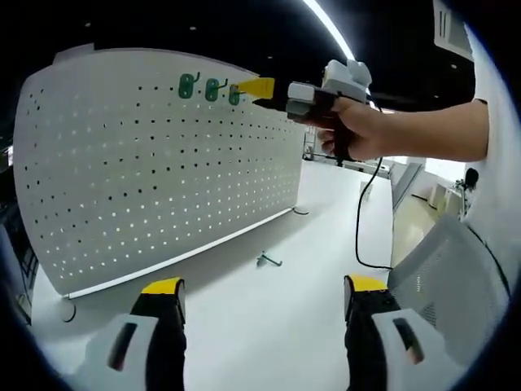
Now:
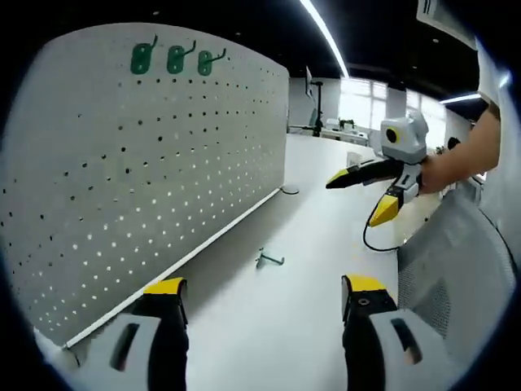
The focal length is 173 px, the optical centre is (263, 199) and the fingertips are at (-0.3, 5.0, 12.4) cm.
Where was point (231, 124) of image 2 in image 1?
[251, 146]
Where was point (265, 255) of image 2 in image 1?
[266, 256]
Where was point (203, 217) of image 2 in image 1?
[210, 222]
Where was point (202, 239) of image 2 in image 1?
[208, 239]
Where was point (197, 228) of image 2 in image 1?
[204, 229]
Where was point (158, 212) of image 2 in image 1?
[172, 208]
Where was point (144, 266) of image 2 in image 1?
[152, 250]
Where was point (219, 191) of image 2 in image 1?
[228, 202]
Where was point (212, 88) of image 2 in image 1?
[239, 115]
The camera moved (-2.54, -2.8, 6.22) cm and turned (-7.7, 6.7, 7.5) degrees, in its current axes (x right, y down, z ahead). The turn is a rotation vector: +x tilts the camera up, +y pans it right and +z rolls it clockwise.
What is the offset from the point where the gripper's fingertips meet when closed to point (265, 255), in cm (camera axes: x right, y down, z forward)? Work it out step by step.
Same point in image 1: (266, 256)
Lens distortion: small
Corrected for the turn = (266, 256) rotated by (7.7, -6.7, -7.5) degrees = (252, 232)
Shift in y = 232 − 255 = -23 px
Pixels from centre = 232 − 199 = 33 px
Depth = (focal length × move down − pixels from centre × move ahead) ÷ shift = (173 × (-2.8) − 33 × 6.22) ÷ (-23) = (-484.4 − 205.26) ÷ (-23) = -689.66 ÷ (-23) = 30.0 cm
Right of the camera ≈ 0.3 cm
Down from the camera ≈ 10.1 cm
From the fingertips = (right, down, depth) − fingertips = (0.3, 10.1, 30.0) − (-0.3, 5.0, 12.4) = (0.6, 5.1, 17.6) cm
If I closed now, would that point be between the fingertips? no
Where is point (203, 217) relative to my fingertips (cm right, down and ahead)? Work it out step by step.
Same point in image 1: (210, 222)
Lens distortion: too large to triangulate
Estimated depth ≈ 28.5 cm
Right of the camera ≈ -10.4 cm
Down from the camera ≈ 3.2 cm
From the fingertips = (right, down, depth) − fingertips = (-10.4, 3.2, 28.5) − (-0.3, 5.0, 12.4) = (-10.1, -1.8, 16.1) cm
If I closed now, would that point be between the fingertips? no
